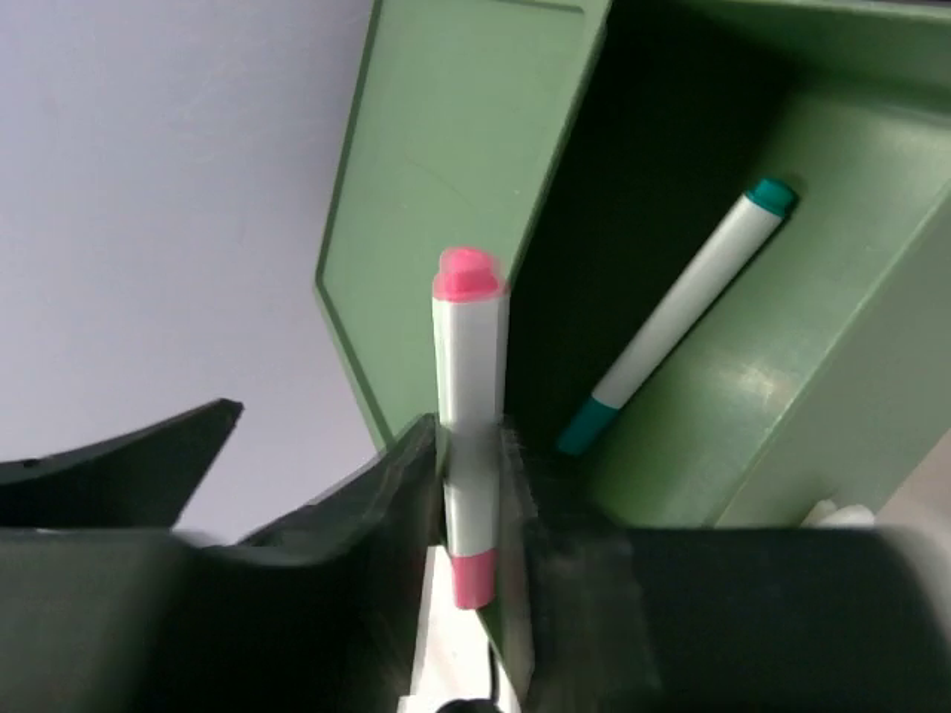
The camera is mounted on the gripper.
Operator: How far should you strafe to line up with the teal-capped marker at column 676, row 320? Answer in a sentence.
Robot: I need to move sideways to line up with the teal-capped marker at column 676, row 320, and the move is 6.5 cm right.
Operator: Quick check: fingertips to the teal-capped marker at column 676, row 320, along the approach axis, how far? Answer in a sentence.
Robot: The approach depth from the fingertips to the teal-capped marker at column 676, row 320 is about 4.7 cm.
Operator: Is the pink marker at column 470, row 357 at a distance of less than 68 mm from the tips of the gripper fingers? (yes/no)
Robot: yes
